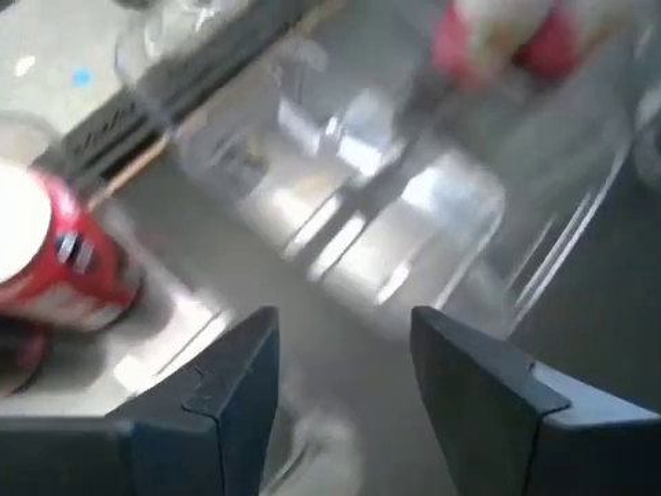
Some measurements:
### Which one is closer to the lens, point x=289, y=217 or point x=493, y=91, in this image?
Point x=289, y=217.

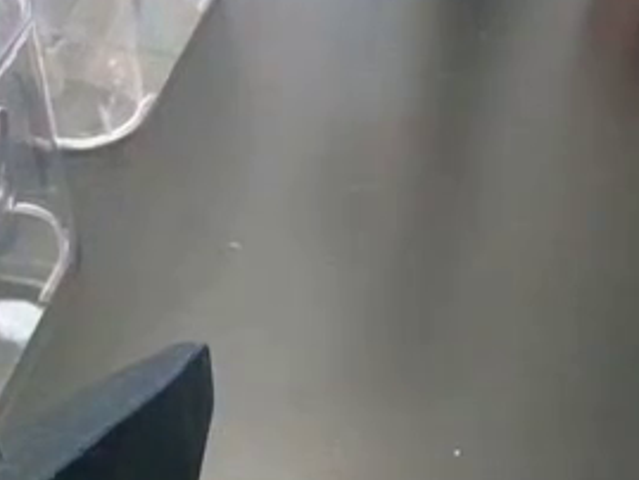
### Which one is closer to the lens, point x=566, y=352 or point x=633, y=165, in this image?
Point x=566, y=352.

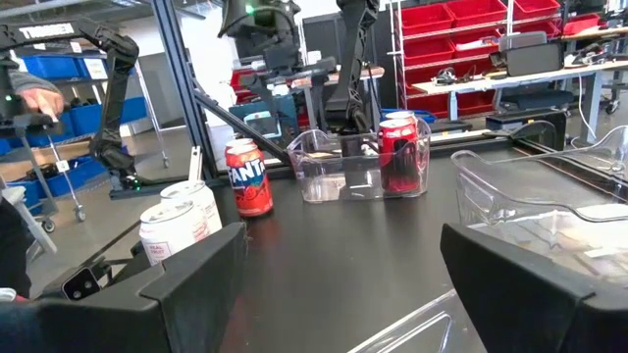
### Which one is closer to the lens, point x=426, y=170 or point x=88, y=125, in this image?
Point x=426, y=170.

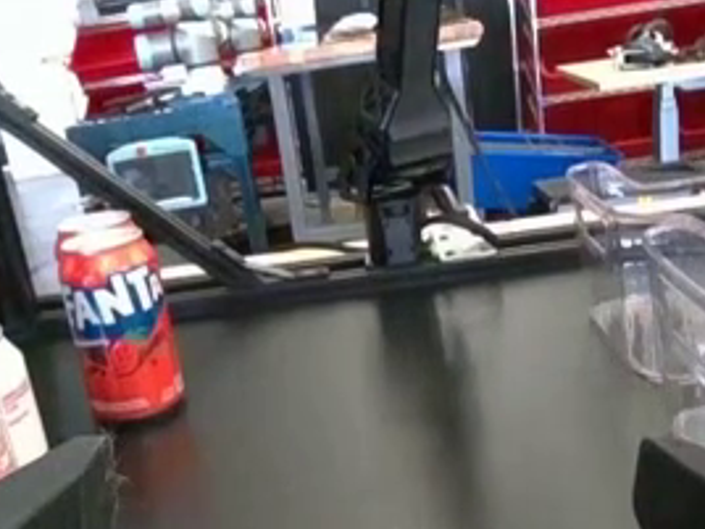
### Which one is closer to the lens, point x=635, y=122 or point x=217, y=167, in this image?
Point x=217, y=167.

